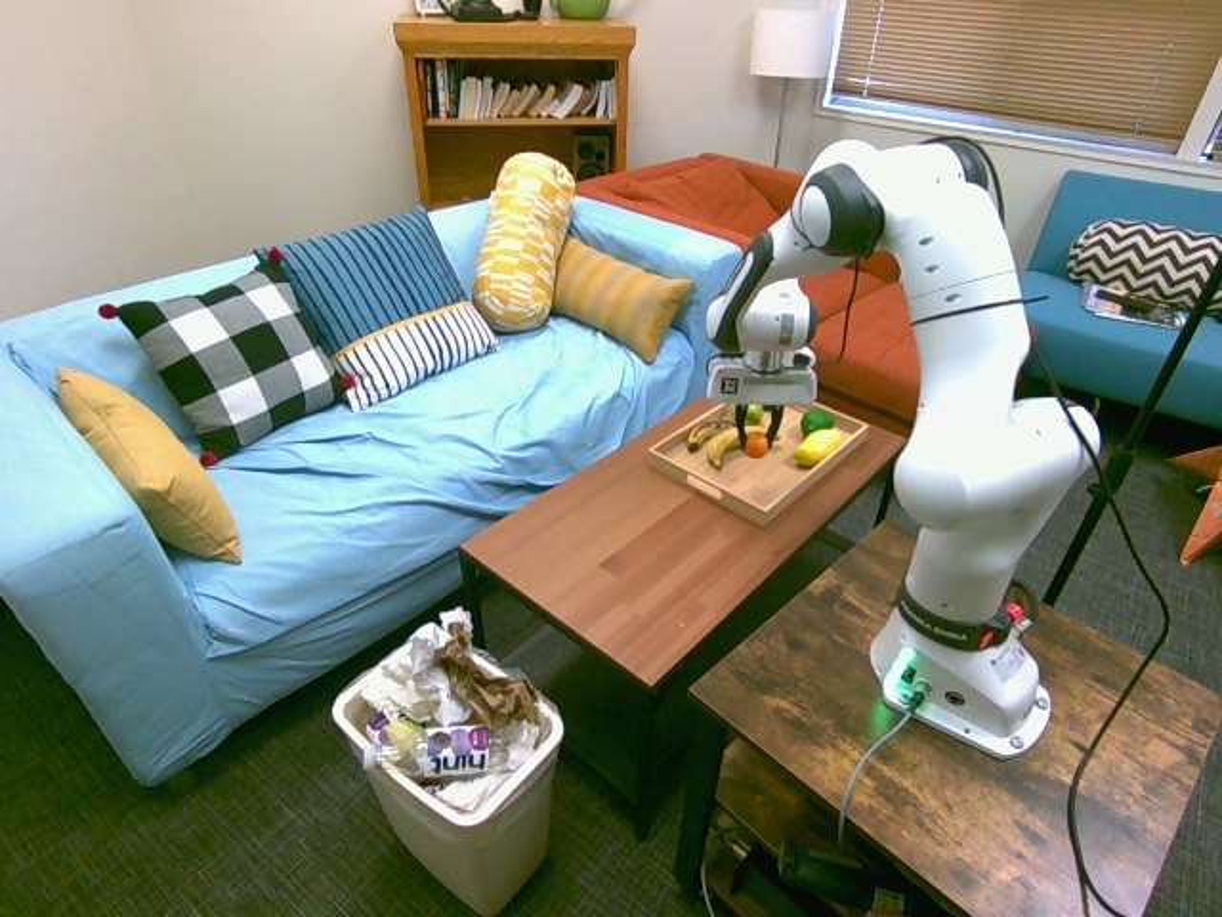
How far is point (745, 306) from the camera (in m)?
1.16
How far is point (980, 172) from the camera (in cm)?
84.7
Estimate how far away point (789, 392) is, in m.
1.39
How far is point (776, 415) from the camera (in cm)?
141.9
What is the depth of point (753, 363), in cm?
135.5
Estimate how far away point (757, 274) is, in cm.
110.1
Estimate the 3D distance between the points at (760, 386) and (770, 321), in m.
0.19
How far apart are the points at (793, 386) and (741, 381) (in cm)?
9.5
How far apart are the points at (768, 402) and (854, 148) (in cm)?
54.2
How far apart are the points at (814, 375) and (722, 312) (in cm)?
26.0
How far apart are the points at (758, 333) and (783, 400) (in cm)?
21.6
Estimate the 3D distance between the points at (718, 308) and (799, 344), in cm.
14.6
